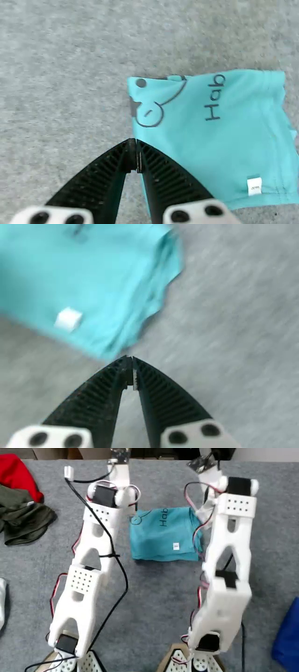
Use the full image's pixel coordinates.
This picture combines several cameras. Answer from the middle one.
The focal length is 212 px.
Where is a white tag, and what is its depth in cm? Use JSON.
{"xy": [68, 318], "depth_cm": 21.6}
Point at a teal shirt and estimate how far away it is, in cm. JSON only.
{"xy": [84, 275], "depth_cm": 20.6}
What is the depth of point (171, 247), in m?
0.205
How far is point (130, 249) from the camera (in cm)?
20.3
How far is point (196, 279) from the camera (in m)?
0.216
